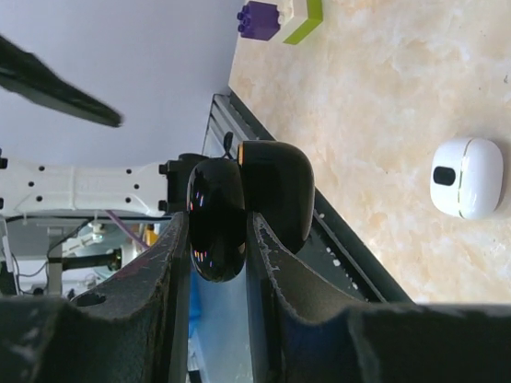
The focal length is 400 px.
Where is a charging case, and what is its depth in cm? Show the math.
Location: (466, 173)
Edge pixels: (463, 217), (469, 137)
Size in the image = sqrt((469 - 463)^2 + (217 - 137)^2) = 80 px
True size: about 5.1 cm
Distance = focal length * true size / size in the image = 400 * 5.1 / 80 = 25.5 cm
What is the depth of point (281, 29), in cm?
47.3
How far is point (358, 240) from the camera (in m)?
0.39
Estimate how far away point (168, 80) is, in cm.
79.0
